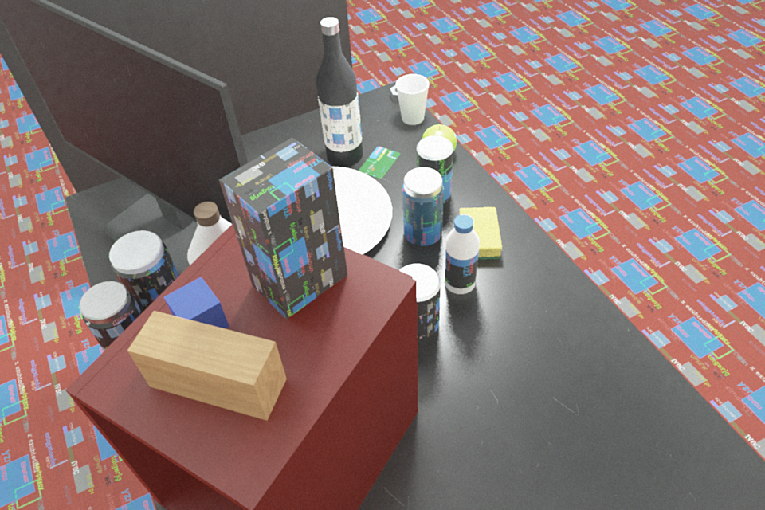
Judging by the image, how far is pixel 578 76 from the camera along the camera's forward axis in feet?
8.657

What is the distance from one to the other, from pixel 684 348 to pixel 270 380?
1499 millimetres

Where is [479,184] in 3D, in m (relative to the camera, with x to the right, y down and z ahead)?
(0.191, -0.139, 1.305)

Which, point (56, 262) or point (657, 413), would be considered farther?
point (56, 262)

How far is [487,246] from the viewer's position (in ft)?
3.801

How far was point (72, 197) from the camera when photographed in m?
1.335

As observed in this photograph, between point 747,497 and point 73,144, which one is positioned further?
point 73,144

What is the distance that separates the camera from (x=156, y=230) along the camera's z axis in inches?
49.17

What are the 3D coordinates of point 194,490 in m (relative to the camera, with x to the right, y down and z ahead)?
(-0.260, 0.325, 0.914)

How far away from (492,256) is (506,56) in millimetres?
1807

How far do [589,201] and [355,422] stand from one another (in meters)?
1.639

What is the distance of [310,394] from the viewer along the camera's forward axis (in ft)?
2.180

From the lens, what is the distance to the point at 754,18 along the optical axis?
2.851 meters

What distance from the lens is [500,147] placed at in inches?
93.62

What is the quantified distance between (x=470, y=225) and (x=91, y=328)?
1.921 ft

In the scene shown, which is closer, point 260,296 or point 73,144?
point 260,296

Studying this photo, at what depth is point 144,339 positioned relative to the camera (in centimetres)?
63.5
